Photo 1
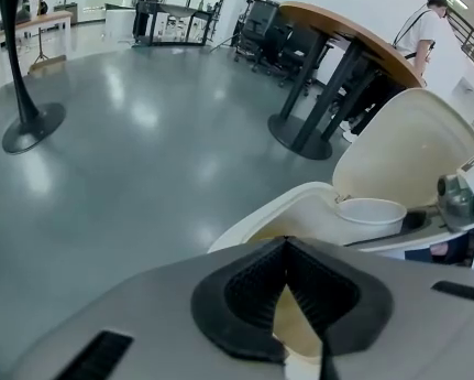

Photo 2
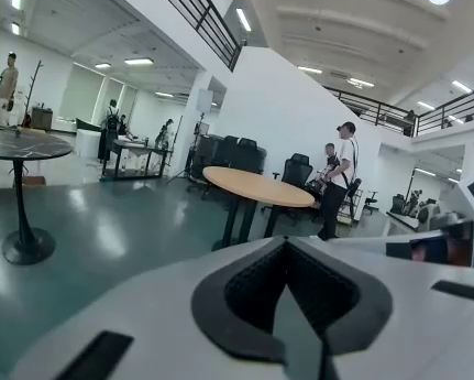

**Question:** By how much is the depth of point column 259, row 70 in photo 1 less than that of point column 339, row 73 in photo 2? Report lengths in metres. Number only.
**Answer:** 3.40

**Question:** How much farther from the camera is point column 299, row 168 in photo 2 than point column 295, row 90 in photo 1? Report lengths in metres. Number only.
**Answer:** 1.73

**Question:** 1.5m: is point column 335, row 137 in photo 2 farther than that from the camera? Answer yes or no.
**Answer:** yes

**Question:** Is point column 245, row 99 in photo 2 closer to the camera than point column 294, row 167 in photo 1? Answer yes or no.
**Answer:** no

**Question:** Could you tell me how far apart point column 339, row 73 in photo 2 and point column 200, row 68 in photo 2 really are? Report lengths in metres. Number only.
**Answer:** 6.50

